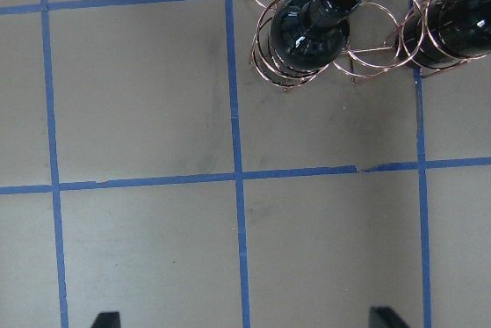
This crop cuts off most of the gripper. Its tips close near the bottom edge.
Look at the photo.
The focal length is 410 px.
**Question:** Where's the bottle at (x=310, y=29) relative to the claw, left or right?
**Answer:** right

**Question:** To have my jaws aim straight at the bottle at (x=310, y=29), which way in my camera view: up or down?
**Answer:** up

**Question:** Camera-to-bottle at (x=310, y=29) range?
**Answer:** 0.345 m

